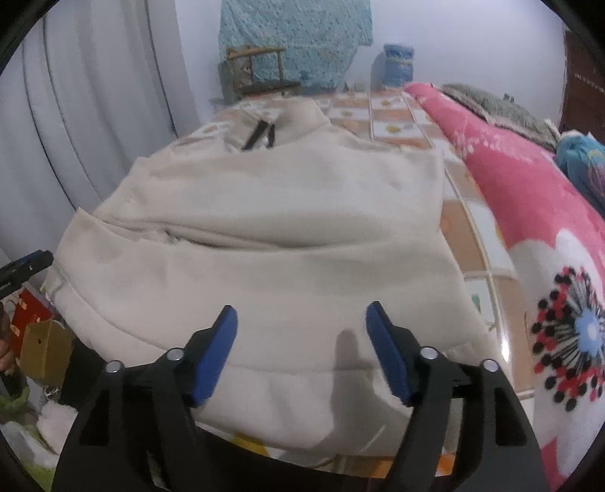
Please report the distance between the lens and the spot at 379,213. That's 0.174 meters.
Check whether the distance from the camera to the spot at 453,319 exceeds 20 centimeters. No
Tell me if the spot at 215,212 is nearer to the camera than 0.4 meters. Yes
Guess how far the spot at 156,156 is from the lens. The spot at 156,156 sits about 0.339 meters away.
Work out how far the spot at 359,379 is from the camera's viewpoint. 0.114 meters from the camera.
